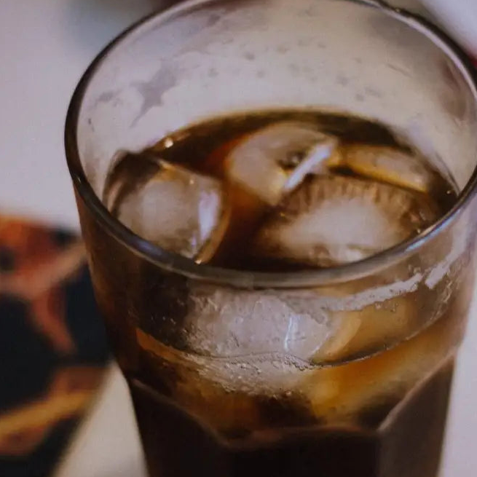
What's the depth to the ice cube at [342, 222]? Give it in meters. Answer: 0.328m
distance camera the glass rim
Give it in meters. Answer: 0.281m
Give me the depth of point [390, 379]. Give it in meters. Answer: 0.319m
